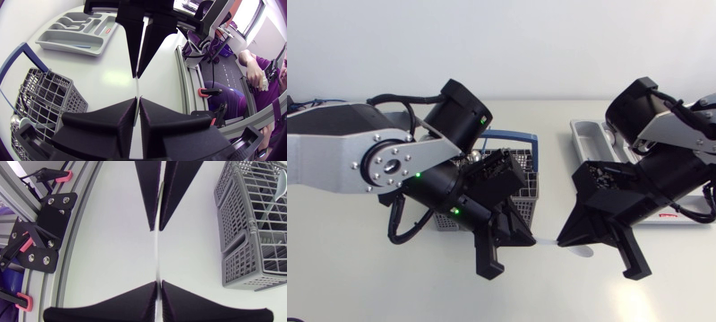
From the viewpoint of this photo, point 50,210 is 229 mm away.
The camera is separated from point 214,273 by 250 mm.
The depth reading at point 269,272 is 126 mm.
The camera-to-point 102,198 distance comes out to 333 mm.
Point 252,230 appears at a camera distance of 146 mm.
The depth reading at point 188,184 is 93 mm.
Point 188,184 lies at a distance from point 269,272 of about 125 mm.
